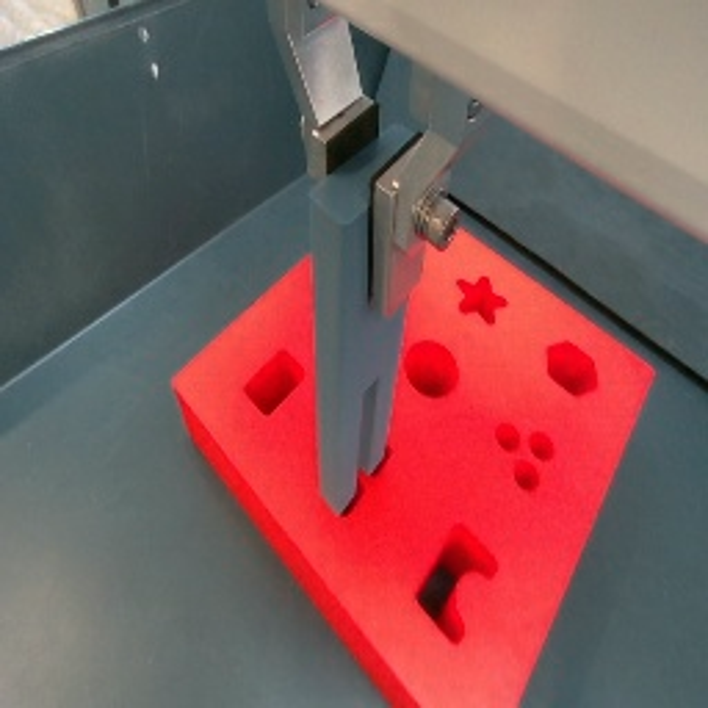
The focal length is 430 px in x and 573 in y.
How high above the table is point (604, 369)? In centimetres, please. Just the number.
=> 4.9
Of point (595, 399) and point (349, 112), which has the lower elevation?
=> point (595, 399)
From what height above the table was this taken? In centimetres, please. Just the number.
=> 27.0
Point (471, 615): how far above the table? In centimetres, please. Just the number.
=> 4.9
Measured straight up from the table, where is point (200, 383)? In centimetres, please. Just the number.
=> 5.0
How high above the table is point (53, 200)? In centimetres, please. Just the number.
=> 7.5
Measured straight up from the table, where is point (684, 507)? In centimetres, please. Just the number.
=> 0.0
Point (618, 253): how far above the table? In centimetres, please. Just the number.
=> 3.5
